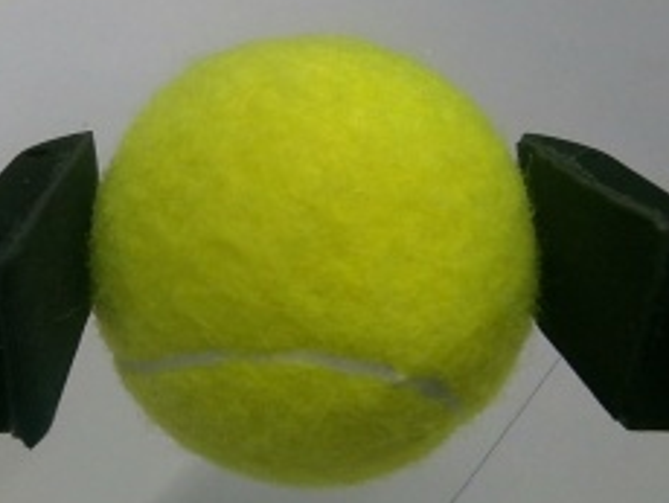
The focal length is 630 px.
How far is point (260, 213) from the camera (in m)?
0.071
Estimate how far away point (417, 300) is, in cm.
7.3
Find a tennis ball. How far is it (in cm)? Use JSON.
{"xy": [315, 257], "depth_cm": 7.1}
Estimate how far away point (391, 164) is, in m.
0.074
